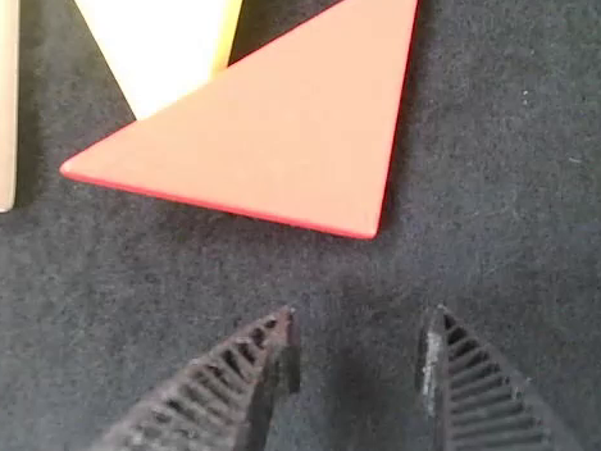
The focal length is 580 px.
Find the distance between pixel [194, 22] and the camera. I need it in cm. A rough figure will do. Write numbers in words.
Fourteen centimetres
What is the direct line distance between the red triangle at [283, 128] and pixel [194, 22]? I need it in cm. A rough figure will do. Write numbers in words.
Four centimetres
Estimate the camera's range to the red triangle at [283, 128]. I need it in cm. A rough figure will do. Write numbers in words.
Thirteen centimetres
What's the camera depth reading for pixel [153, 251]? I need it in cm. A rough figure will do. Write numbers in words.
Fifteen centimetres
